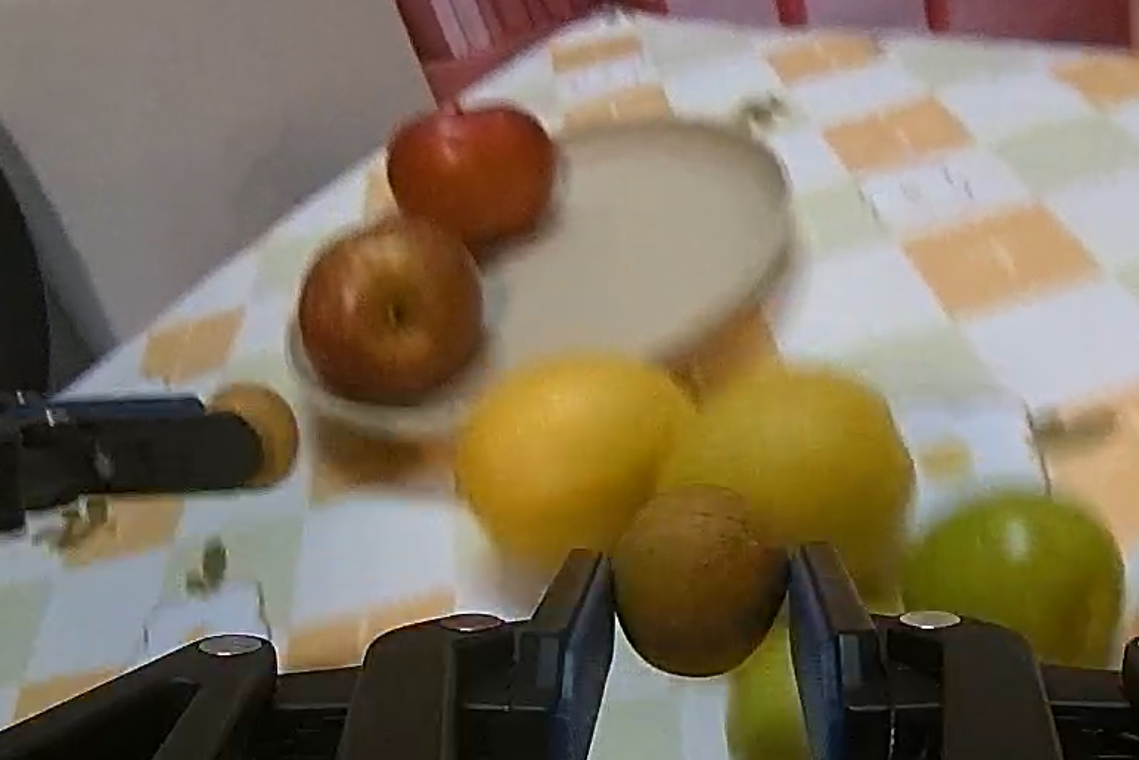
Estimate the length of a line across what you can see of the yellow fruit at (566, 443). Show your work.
Real size ≈ 5.8 cm
Opposite edges: (508, 556), (612, 355)
Apparent size = √((612 − 508)² + (556 − 355)²) = 226 px
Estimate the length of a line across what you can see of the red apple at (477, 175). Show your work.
Real size ≈ 6.8 cm
Opposite edges: (388, 182), (554, 170)
Apparent size = √((554 − 388)² + (182 − 170)²) = 166 px
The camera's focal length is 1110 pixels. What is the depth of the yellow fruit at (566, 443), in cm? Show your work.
Depth = focal length × real size / apparent size = 1110 × 5.8 / 226 = 28.5 cm
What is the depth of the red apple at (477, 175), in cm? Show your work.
Depth = focal length × real size / apparent size = 1110 × 6.8 / 166 = 45.5 cm
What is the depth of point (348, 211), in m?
0.546
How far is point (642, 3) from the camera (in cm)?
89.3
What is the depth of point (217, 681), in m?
0.084
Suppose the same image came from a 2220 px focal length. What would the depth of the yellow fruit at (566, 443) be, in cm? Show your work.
Depth = focal length × real size / apparent size = 2220 × 5.8 / 226 = 57.0 cm
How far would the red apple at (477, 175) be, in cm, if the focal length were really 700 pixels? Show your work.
Depth = focal length × real size / apparent size = 700 × 6.8 / 166 = 28.7 cm
